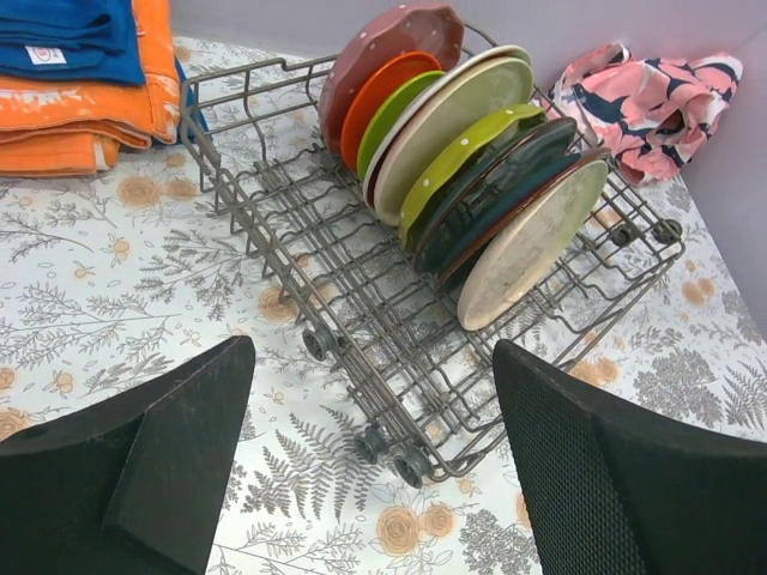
jaw tip to the cream plate at (499, 83) distance:
15.2 inches.
forward distance from the jaw tips along the approach axis to the pale green plate at (374, 131):
13.1 inches.
the dark teal plate at (491, 191) distance (gripper tips):
11.0 inches.
remaining stroke from the gripper tips to the rack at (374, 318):
8.5 inches.
